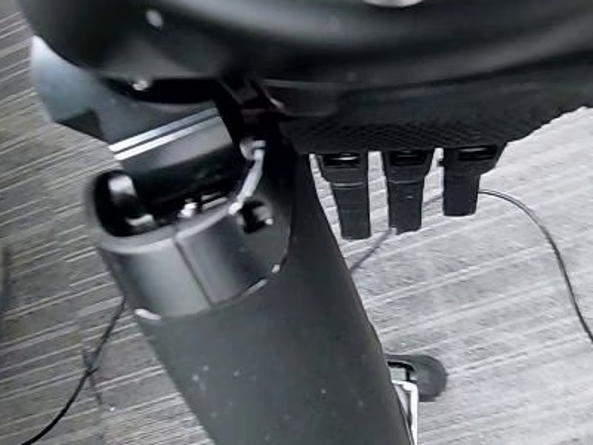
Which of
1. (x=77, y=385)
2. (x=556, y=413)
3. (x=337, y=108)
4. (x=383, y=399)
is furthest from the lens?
(x=77, y=385)

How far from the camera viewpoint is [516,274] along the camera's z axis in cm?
53.1

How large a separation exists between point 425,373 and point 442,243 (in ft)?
0.551

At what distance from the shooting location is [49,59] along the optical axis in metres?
0.076

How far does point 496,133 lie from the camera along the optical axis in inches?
3.02

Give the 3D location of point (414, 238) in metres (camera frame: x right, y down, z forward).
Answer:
(0.156, 0.021, 0.574)

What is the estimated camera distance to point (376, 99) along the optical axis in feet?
0.210

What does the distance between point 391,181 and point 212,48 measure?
0.326ft

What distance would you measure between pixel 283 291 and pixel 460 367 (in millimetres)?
531

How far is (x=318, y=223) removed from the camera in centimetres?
8.1

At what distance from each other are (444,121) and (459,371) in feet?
1.750

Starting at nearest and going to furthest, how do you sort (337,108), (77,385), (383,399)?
(337,108), (383,399), (77,385)

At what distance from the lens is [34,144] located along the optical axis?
0.739 meters

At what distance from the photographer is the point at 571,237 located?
51.9cm

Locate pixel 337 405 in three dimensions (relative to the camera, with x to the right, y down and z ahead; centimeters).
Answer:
(0.8, 3.6, 8.4)

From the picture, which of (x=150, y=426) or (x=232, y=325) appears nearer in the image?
(x=232, y=325)

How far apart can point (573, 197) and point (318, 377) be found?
22.24 inches

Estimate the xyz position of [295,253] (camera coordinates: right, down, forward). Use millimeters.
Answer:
(0, 5, 74)

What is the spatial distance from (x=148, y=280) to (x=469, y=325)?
1.770 feet

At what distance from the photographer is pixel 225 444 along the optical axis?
0.086 m

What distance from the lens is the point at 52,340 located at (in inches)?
26.70

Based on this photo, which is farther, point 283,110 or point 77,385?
point 77,385

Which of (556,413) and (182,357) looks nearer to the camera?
(182,357)
